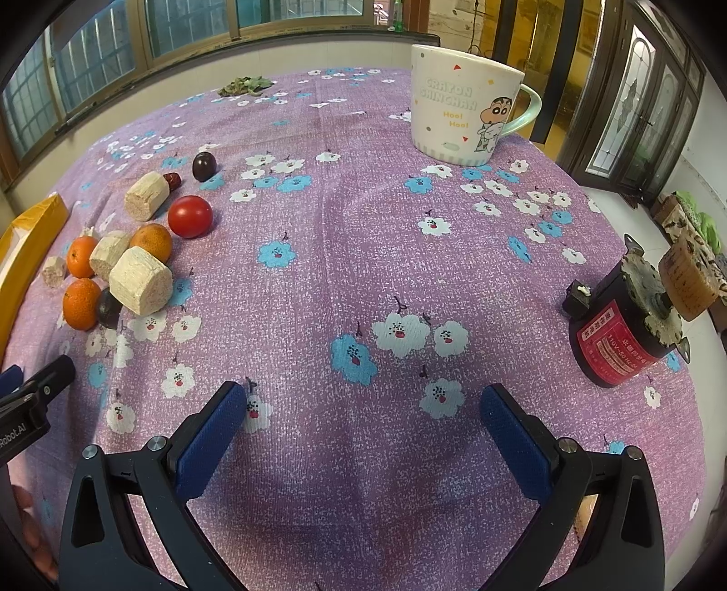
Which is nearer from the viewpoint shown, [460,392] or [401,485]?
[401,485]

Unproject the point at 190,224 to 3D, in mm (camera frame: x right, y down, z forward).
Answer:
(-110, -51, 150)

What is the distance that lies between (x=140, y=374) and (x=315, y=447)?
3.94 inches

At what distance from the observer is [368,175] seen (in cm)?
20.0

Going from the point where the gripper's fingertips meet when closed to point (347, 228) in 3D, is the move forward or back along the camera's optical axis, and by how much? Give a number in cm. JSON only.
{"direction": "forward", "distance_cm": 3.6}

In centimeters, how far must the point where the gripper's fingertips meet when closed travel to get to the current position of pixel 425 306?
4.7

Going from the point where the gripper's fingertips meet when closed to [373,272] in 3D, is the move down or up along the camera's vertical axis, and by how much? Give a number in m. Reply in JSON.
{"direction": "up", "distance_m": 0.053}

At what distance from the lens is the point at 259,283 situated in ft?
0.469

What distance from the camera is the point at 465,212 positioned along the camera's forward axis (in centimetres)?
17.7

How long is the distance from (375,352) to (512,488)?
88 mm

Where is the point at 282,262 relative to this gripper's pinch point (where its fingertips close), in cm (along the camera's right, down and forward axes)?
(-4.5, -5.9, 2.2)

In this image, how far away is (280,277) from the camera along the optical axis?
0.476 ft

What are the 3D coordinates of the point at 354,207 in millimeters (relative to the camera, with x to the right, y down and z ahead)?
(-4, -63, 177)

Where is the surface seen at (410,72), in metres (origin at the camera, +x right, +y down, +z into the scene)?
(0.110, -0.521, 0.465)

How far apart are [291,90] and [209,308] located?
1.441 ft

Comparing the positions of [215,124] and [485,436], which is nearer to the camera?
[485,436]

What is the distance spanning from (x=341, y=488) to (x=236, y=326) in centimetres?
8.9

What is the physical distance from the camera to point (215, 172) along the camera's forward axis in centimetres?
20.7

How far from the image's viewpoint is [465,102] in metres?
0.163

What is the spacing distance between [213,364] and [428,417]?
0.100 meters

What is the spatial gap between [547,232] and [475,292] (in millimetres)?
99

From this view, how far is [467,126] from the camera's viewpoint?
182 mm

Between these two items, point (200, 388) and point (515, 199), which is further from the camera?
point (515, 199)

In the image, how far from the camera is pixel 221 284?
14.2cm

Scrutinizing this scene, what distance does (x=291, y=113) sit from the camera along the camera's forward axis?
0.289m

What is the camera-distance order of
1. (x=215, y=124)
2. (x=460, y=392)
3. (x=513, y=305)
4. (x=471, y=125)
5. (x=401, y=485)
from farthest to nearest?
(x=215, y=124) → (x=471, y=125) → (x=513, y=305) → (x=460, y=392) → (x=401, y=485)

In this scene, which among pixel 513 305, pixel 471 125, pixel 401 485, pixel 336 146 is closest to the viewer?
pixel 401 485
